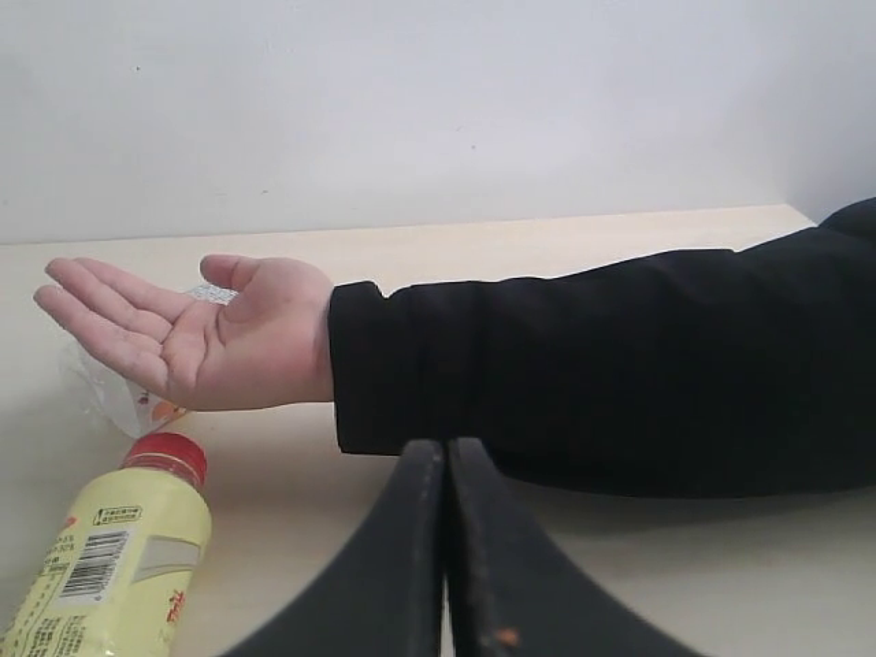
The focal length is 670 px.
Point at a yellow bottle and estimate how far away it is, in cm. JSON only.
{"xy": [107, 591], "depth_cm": 25.6}
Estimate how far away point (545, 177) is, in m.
0.689
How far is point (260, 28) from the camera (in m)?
0.596
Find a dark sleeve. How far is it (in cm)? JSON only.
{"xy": [679, 372], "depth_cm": 28.6}
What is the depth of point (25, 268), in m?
0.637
